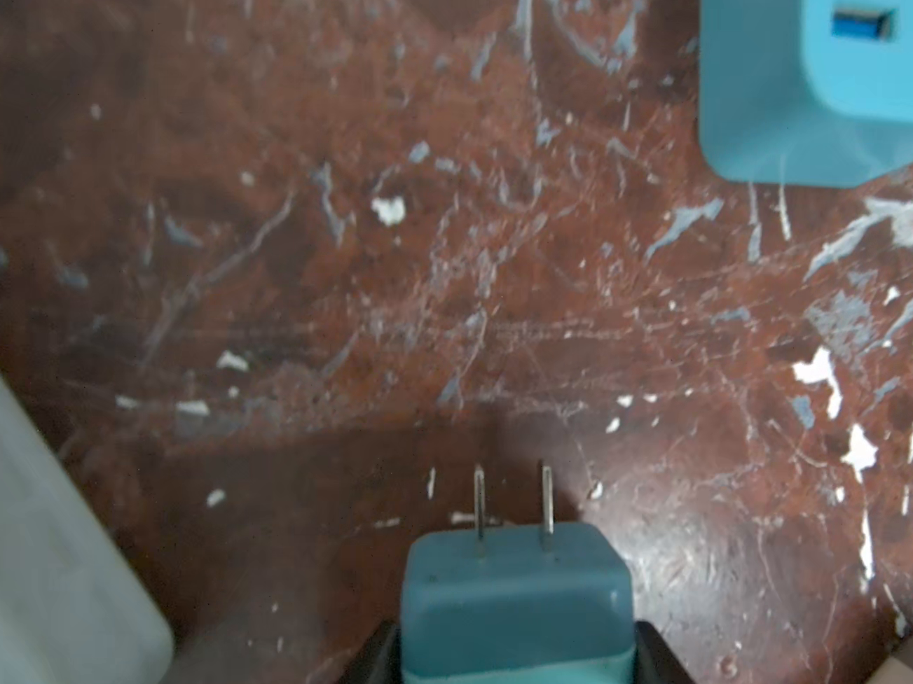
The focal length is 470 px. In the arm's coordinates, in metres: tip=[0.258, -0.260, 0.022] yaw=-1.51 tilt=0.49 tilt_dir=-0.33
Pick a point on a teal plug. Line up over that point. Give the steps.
Teal plug: at (516, 618)
Where the gripper would land: (516, 647)
Offset right in the picture ≈ -0.003 m
Offset up in the picture ≈ 0.014 m
Picture right, in the arm's axes = (cos(yaw), sin(yaw)) = (cos(-1.51), sin(-1.51)) = (0.061, -0.998)
Picture up, in the arm's axes = (-sin(yaw), cos(yaw)) = (0.998, 0.061)
Move = offset right · picture right + offset up · picture up = -0.003 · (0.061, -0.998) + 0.014 · (0.998, 0.061) = (0.014, 0.004) m
Target = tip + move = (0.258, -0.260) + (0.014, 0.004) = (0.272, -0.256) m
Length of the move = √(0.014² + 0.004²) = 0.015 m
Already lined up (within 0.02 m)? 0.015 < 0.02, so yes
